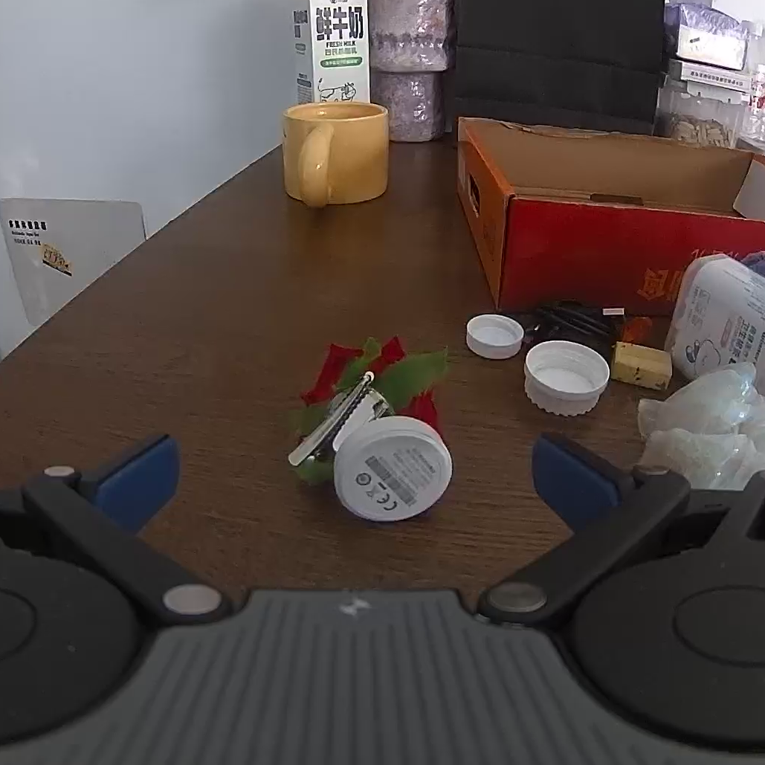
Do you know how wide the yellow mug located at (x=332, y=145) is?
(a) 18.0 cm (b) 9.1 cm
(b)
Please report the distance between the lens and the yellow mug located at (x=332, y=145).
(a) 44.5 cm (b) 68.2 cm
(a)
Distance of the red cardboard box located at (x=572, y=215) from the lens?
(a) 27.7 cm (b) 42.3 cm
(a)
